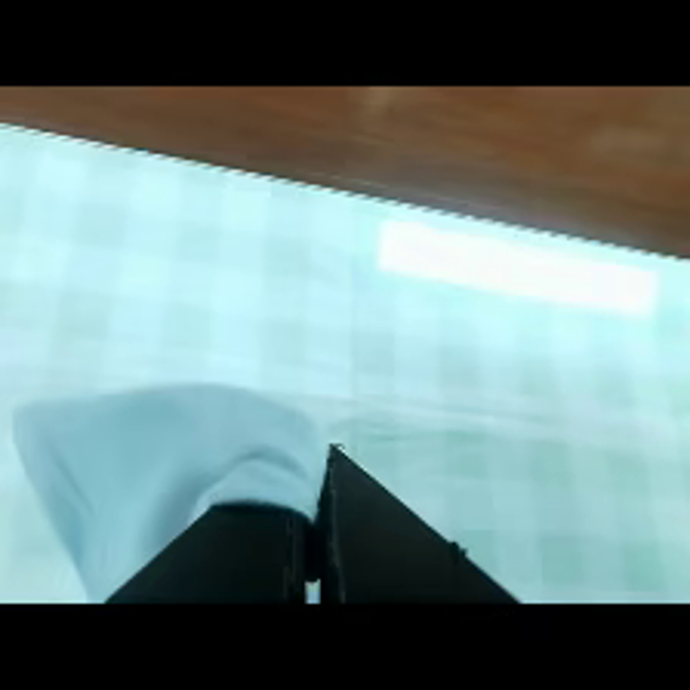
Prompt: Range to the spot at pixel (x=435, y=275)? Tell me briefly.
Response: It's roughly 26 in from the lens.

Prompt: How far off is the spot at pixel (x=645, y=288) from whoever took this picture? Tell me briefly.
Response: It's about 29 in away.

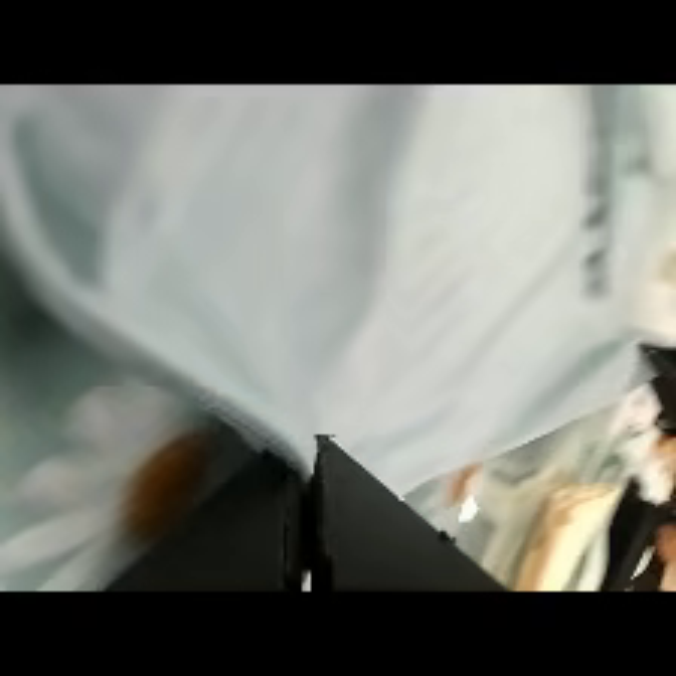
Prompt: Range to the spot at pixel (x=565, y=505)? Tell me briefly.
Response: It's roughly 31 in from the lens.

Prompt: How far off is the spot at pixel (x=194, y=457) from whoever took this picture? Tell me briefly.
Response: It's about 10 in away.

